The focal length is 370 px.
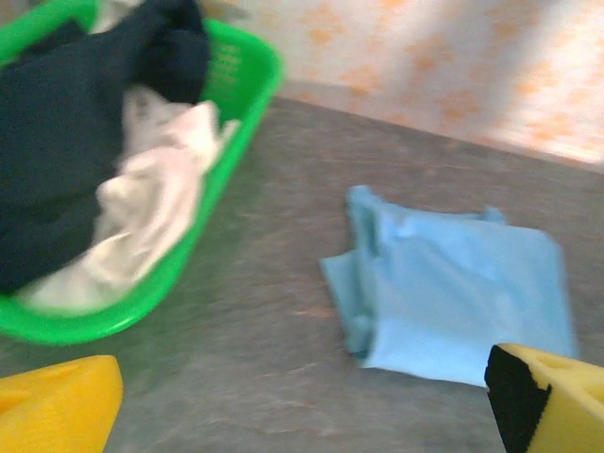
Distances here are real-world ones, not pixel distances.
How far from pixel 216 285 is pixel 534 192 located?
44.6cm

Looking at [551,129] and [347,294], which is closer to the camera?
[347,294]

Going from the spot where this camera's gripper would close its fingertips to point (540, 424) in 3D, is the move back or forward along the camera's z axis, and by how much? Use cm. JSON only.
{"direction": "back", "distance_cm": 2.0}

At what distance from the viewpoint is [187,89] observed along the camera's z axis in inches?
14.72

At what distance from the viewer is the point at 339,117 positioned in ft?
1.724

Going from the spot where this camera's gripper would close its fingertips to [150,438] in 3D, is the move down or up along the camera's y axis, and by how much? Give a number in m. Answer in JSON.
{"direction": "down", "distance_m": 0.124}

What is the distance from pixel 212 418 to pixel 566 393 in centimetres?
28.0

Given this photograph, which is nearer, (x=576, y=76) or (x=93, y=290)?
(x=93, y=290)

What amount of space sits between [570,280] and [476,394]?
8.04 inches

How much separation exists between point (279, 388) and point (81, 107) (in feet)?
0.904

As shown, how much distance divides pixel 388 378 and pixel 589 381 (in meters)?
0.284

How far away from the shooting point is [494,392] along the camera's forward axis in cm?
9.0

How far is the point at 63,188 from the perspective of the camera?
0.887 ft

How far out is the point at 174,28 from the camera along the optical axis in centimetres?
36.9

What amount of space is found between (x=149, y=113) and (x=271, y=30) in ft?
0.744

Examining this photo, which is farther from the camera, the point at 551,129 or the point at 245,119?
the point at 551,129

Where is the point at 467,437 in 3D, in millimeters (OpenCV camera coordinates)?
(146, 180, 315)

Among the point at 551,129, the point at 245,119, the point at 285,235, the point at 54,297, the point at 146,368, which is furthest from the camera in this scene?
the point at 551,129

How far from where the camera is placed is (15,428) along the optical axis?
6.2 cm

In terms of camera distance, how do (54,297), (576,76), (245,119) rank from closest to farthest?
(54,297), (245,119), (576,76)

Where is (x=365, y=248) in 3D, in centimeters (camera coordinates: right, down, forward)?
(6.8, 2.1, 37.2)

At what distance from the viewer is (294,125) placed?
0.499m

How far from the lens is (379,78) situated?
0.511m

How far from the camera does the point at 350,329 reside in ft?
1.113

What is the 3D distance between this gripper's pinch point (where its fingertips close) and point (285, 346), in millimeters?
250

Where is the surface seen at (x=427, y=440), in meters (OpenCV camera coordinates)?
(0.109, 0.178, 0.308)

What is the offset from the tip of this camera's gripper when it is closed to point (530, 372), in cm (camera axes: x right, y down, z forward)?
(4.7, -0.5, -1.7)
